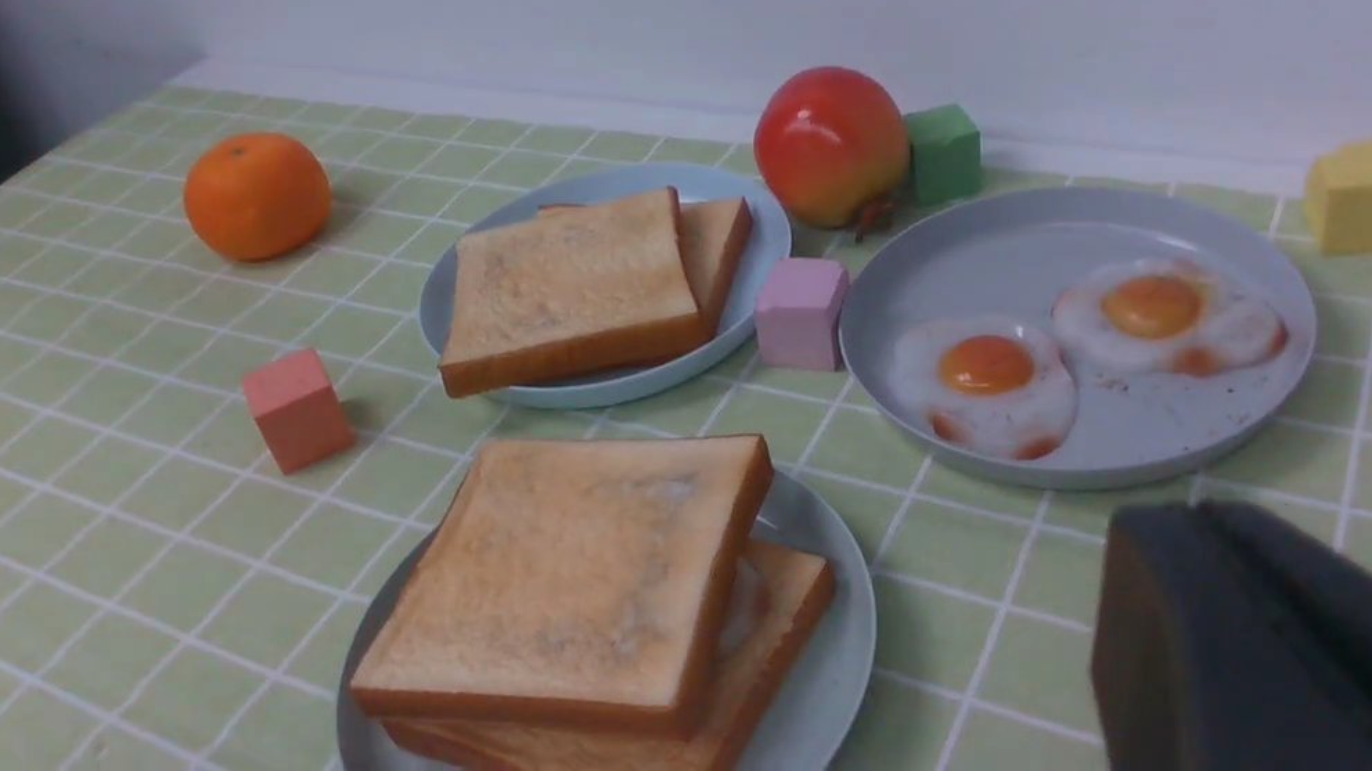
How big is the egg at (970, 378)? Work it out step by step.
Actual span ≈ 7.8 cm
Edge pixels: (892, 357), (1076, 408)
Span in the image = √((1076 - 892)² + (408 - 357)²) = 191 px
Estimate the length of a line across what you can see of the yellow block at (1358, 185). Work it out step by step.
Actual span ≈ 4.8 cm
Edge pixels: (1355, 142), (1364, 252)
Span in the image = √((1364 - 1355)² + (252 - 142)²) = 110 px
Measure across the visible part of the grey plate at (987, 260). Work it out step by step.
Actual span ≈ 18.5 cm
Edge pixels: (839, 339), (1314, 339)
Span in the image = 1314 - 839 = 475 px
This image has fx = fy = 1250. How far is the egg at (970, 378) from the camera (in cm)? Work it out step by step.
Distance = focal length · actual span / span in the image = 1250 · 7.8 / 191 = 51.0 cm
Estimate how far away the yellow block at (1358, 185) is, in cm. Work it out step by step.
Distance = focal length · actual span / span in the image = 1250 · 4.8 / 110 = 54.5 cm
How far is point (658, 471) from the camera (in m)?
0.451
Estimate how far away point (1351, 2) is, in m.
0.550
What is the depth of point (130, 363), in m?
0.659
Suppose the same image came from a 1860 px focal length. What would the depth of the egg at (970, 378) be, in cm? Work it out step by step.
Distance = focal length · actual span / span in the image = 1860 · 7.8 / 191 = 76.0 cm
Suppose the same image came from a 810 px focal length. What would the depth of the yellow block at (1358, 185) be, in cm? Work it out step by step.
Distance = focal length · actual span / span in the image = 810 · 4.8 / 110 = 35.3 cm
